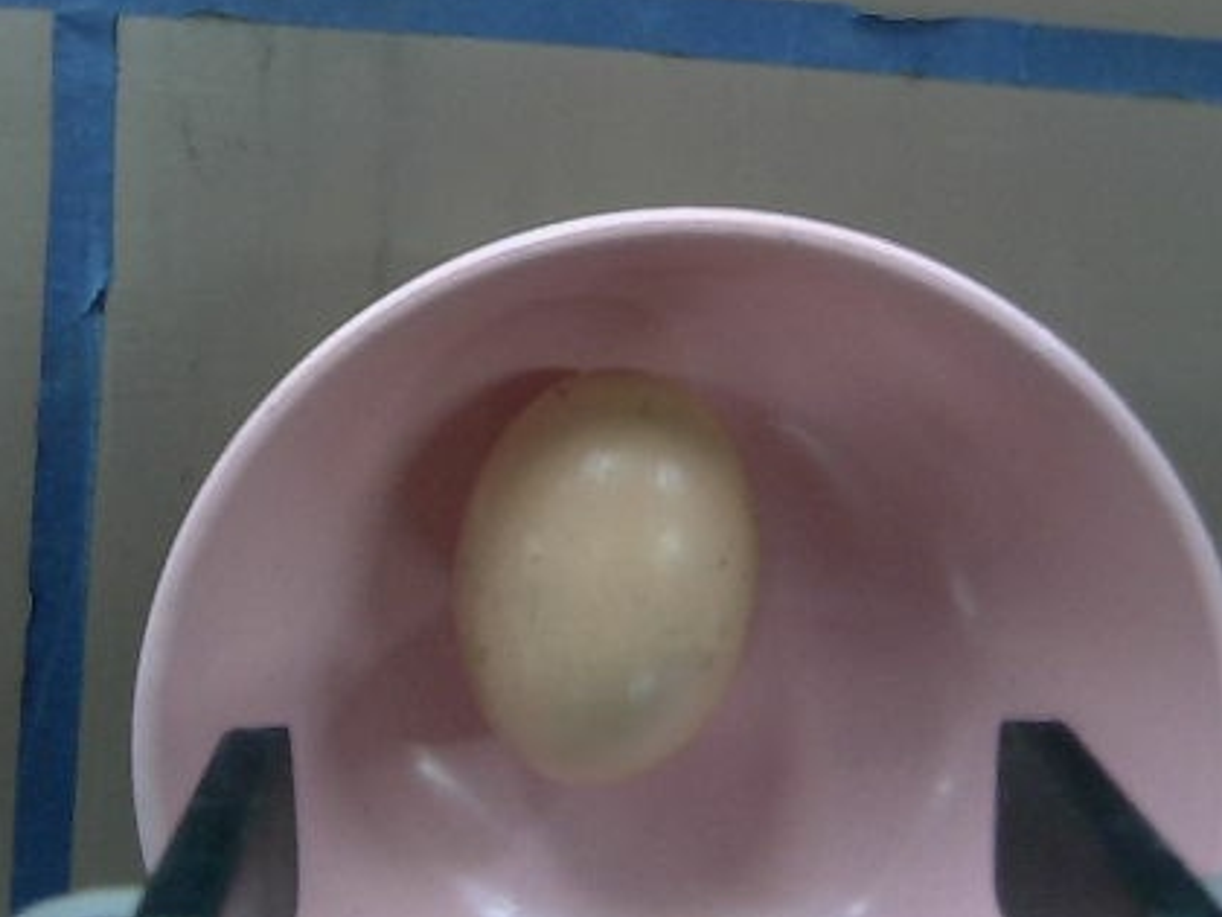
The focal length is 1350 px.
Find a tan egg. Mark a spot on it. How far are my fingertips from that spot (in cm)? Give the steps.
Where the fingertips would meet: pixel (638, 773), depth ≈ 16.0 cm
Tan egg: pixel (606, 554), depth ≈ 18.1 cm
Forward = object depth - fingertip depth = 18.1 - 16.0 = 2.1 cm
Right of the fingertips ≈ -0.3 cm
Down from the fingertips ≈ -2.2 cm
Total distance = √(forward² + right² + down²) = √(2.1² + (-0.3)² + (-2.2)²) = 3.1 cm
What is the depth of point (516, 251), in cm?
15.8
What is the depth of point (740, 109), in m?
0.211
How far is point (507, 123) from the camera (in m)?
0.213
